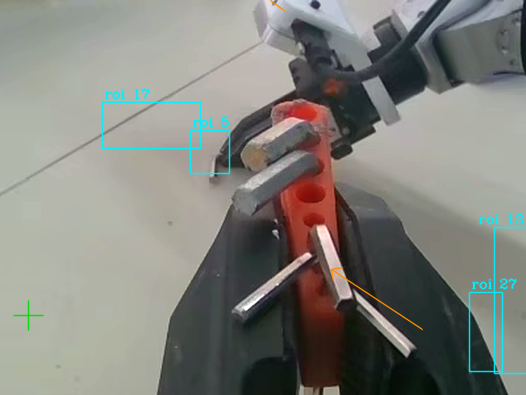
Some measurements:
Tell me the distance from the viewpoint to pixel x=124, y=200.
30.4 cm.
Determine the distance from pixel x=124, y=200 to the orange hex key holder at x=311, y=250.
24.6 cm.
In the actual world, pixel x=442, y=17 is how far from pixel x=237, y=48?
23.4 cm.
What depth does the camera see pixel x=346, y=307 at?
6.6 cm.
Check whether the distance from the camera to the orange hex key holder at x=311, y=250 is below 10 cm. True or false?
True.
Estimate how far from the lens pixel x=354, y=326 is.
6.7 cm.
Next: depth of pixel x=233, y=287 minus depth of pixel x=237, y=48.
-41.1 cm.
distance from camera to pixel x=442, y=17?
28.3 cm.
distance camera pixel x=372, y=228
7.6 cm.
